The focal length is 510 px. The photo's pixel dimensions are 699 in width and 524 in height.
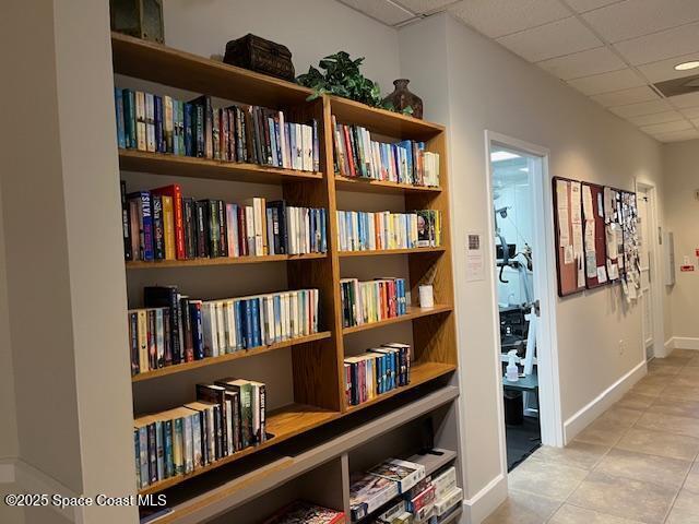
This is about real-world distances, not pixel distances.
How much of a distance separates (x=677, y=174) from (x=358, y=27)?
583 cm

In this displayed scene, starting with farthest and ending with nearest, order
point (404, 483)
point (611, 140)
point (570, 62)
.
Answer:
point (611, 140)
point (570, 62)
point (404, 483)

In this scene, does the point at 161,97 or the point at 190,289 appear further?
the point at 190,289

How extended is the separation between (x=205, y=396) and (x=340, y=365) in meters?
0.55

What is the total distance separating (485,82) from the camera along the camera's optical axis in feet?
9.68

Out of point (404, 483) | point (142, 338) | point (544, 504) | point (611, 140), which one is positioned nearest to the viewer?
point (142, 338)

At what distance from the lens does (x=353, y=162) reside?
220 cm

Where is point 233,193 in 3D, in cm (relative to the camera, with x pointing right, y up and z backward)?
(-46, 27, -199)

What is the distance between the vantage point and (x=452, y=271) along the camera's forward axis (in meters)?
2.65

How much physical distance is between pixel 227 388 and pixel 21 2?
4.18ft

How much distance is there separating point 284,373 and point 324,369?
0.65 ft

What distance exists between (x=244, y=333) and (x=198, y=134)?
68 cm

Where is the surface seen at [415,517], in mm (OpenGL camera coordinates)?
(307, -1190, -2354)

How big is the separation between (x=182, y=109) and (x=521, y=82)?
250cm

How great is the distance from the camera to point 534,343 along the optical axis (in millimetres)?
4160

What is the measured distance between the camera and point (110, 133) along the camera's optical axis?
51.4 inches

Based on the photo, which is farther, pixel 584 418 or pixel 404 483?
pixel 584 418

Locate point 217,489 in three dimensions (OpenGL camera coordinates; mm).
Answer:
(-421, -728, -1620)

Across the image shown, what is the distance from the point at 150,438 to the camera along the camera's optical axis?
1.46 meters

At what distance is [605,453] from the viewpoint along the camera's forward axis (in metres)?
3.53

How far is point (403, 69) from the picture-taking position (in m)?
2.83

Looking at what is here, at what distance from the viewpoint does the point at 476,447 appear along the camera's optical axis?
279 centimetres
